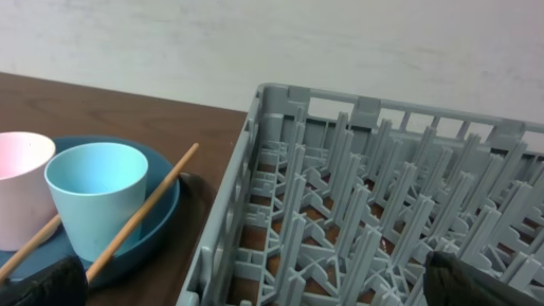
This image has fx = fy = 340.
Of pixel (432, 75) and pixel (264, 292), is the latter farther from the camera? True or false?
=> false
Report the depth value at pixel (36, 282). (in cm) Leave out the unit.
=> 7.4
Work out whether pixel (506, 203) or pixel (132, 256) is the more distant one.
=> pixel (506, 203)
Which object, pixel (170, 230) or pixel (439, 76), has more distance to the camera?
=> pixel (439, 76)
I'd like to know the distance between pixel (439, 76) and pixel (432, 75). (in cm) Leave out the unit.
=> 1.1
